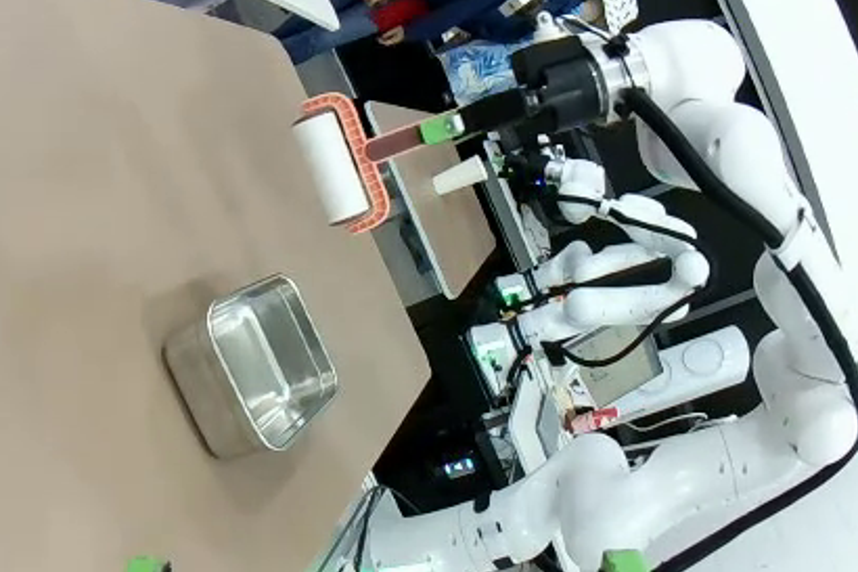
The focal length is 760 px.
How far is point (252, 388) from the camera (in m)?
0.684
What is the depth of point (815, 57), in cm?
370.2
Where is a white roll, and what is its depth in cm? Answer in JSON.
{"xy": [321, 135], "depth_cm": 67.8}
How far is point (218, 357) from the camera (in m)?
0.549
